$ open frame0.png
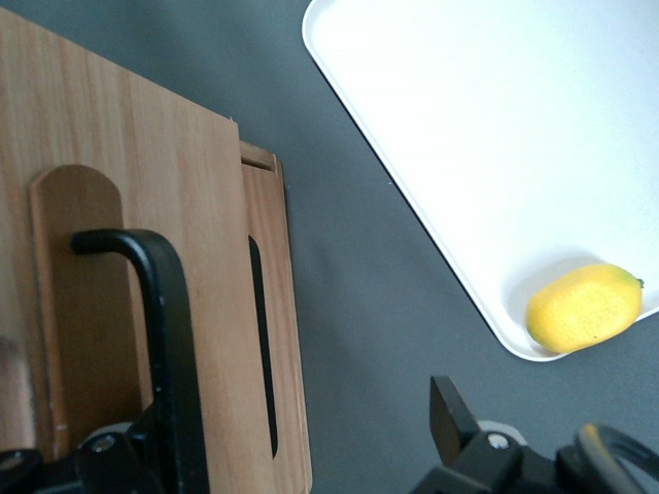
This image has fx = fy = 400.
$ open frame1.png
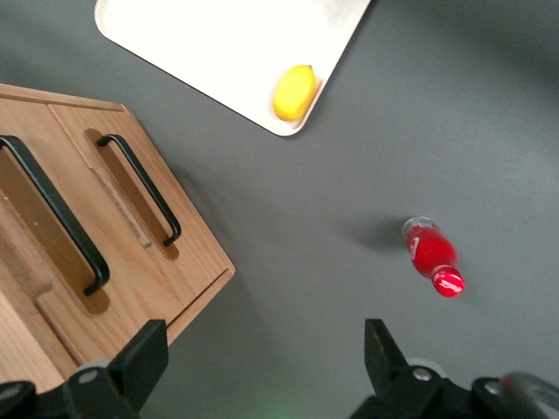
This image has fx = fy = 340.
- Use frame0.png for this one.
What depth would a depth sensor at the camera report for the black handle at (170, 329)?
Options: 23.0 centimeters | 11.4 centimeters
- 11.4 centimeters
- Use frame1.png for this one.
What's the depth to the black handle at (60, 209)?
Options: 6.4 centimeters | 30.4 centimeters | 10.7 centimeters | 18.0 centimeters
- 30.4 centimeters
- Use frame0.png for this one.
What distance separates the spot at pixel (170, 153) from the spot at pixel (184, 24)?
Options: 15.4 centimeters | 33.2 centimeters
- 33.2 centimeters
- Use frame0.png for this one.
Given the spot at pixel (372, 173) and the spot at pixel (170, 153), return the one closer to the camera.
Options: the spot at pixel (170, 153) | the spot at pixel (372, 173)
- the spot at pixel (170, 153)
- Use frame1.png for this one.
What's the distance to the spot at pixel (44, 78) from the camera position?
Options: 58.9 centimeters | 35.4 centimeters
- 58.9 centimeters
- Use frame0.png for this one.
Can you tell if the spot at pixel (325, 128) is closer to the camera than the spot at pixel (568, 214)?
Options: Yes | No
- No
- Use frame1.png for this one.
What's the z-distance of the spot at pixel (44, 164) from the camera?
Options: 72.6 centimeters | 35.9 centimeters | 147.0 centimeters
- 35.9 centimeters
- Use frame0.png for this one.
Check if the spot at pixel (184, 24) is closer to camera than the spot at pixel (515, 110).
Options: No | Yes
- No
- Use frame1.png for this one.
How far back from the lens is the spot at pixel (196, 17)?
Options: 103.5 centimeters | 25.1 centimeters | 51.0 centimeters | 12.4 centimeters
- 51.0 centimeters
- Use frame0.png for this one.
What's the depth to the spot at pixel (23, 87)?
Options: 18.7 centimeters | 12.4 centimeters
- 12.4 centimeters
